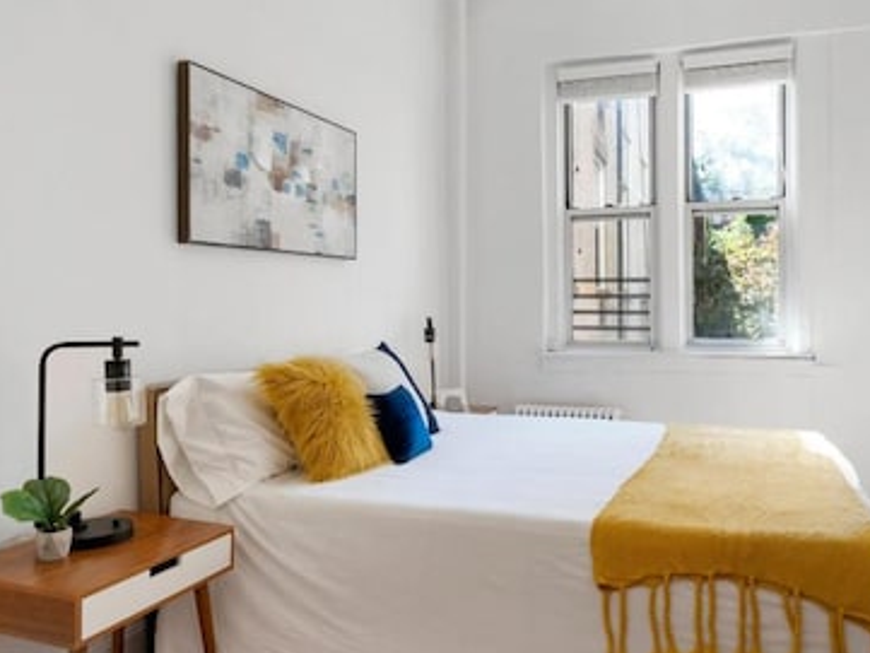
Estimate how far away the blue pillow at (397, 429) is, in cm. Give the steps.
Edge pixels: (392, 387), (415, 459)
Actual span ≈ 24.2 cm
Span in the image = sqrt((415 - 392)^2 + (459 - 387)^2) = 76 px
Focal length ≈ 800 px
Depth = focal length * actual span / span in the image = 800 * 24.2 / 76 = 254.7 cm
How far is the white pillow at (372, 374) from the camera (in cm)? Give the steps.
Edge pixels: (367, 349), (385, 393)
Actual span ≈ 16.7 cm
Span in the image = sqrt((385 - 367)^2 + (393 - 349)^2) = 48 px
Depth = focal length * actual span / span in the image = 800 * 16.7 / 48 = 278.3 cm
